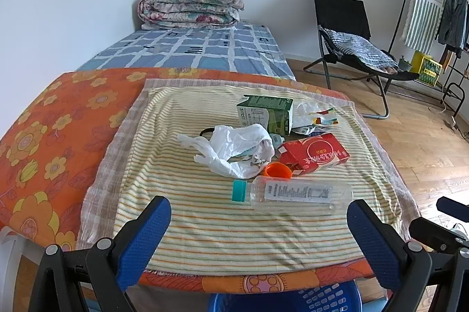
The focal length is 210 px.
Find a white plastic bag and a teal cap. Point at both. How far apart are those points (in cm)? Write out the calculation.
White plastic bag: at (227, 143), depth: about 34.2 cm
Teal cap: at (239, 186), depth: about 29.6 cm
Difference in the image plane: about 6.5 cm
Depth difference = 34.2 - 29.6 = 4.6 cm
Distance = sqrt(difference in the image plane^2 + depth difference^2) = sqrt(6.5^2 + 4.6^2) = 8.0 cm
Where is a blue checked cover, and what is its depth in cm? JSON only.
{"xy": [242, 47], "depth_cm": 103.3}
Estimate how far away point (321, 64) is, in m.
1.922
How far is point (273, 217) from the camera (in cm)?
30.9
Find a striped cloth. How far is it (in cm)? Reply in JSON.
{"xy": [213, 235], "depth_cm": 27.4}
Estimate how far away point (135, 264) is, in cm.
6.8
